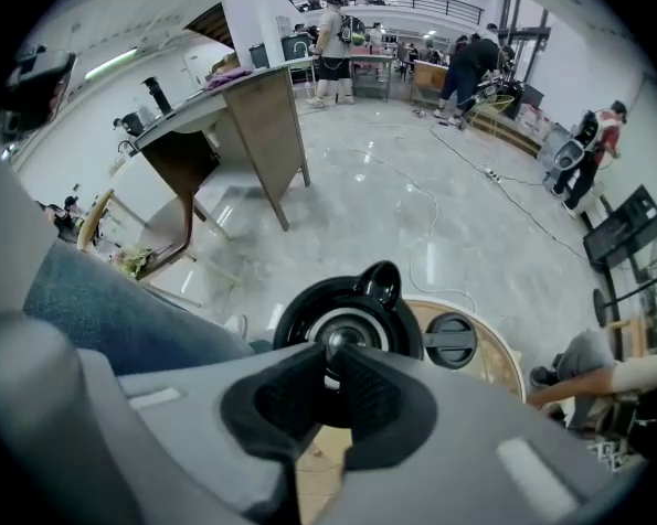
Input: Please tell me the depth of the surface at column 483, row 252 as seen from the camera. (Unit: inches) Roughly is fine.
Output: It's roughly 32 inches from the lens.
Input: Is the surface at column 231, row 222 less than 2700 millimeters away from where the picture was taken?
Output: yes
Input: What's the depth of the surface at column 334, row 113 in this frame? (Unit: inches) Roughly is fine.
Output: The camera is 75 inches from the surface at column 334, row 113.
